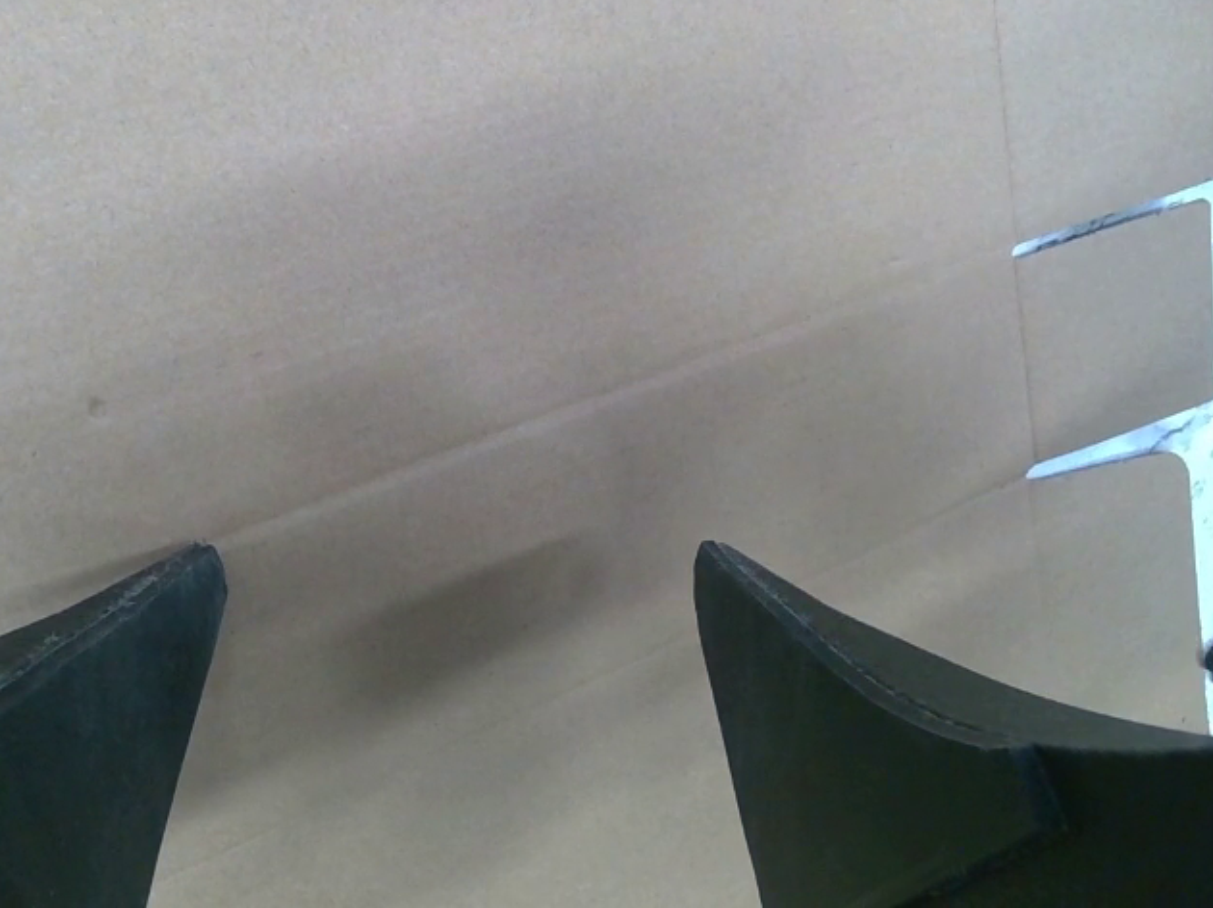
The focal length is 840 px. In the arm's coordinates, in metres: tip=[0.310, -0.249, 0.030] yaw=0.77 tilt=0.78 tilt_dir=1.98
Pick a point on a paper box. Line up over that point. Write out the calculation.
Paper box: at (441, 237)
Spot straight below the gripper: (428, 539)
Gap right in the image ≈ 0.003 m
Gap up in the image ≈ 0.057 m
Image right, in the arm's axes = (cos(yaw), sin(yaw)) = (cos(0.77), sin(0.77)) = (0.718, 0.696)
Image up, in the arm's axes = (-sin(yaw), cos(yaw)) = (-0.696, 0.718)
Move = gap right * image right + gap up * image up = 0.003 * (0.718, 0.696) + 0.057 * (-0.696, 0.718) = (-0.038, 0.043) m
New position = tip + move = (0.310, -0.249) + (-0.038, 0.043) = (0.272, -0.206) m
Distance to move = sqrt((-0.038)^2 + 0.043^2) = 0.057 m
Lined up before moving (within 0.02 m)? 0.057 >= 0.02, so no
